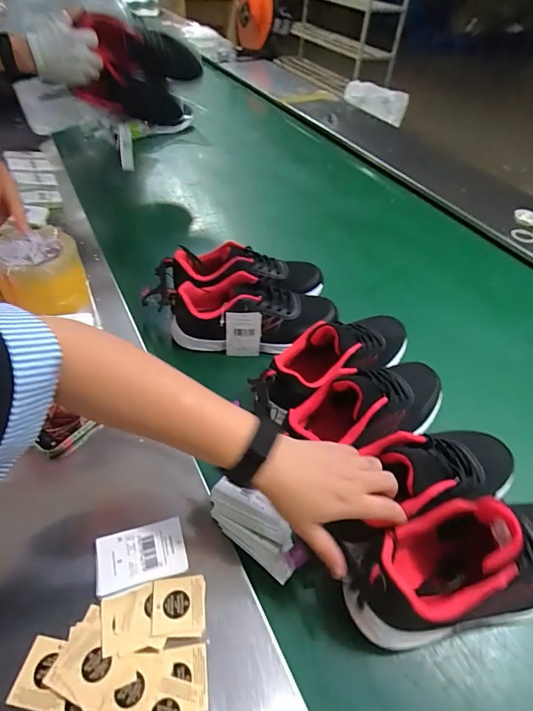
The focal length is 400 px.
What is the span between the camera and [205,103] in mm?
1245

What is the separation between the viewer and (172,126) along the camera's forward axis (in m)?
1.153

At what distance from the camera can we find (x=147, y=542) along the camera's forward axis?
0.386 meters

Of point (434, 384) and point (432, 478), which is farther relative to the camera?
point (434, 384)

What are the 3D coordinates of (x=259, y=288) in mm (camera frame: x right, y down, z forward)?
(-10, -100, 600)

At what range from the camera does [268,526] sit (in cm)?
40.9

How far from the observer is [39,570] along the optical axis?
45.2 cm

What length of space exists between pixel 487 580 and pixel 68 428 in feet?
1.437

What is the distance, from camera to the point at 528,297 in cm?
74.1

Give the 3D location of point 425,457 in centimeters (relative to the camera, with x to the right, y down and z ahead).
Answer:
(16.4, 10.5, 41.3)

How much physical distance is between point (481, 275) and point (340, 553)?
2.118 ft

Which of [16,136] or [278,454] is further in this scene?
[16,136]

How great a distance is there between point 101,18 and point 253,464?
937mm

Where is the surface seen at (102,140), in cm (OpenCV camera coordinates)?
(-45.9, -60.2, 112.2)

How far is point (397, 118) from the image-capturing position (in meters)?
2.138

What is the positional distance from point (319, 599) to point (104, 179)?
1.140 m

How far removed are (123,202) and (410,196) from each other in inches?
28.25

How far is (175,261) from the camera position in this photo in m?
0.621

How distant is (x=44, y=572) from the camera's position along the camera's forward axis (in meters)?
0.454

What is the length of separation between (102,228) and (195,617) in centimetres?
100.8

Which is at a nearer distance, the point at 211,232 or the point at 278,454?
the point at 278,454

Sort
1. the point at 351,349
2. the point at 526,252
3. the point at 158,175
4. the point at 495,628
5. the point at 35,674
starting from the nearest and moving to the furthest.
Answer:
1. the point at 35,674
2. the point at 495,628
3. the point at 351,349
4. the point at 526,252
5. the point at 158,175

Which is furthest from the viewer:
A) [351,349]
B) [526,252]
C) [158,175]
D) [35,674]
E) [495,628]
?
[158,175]
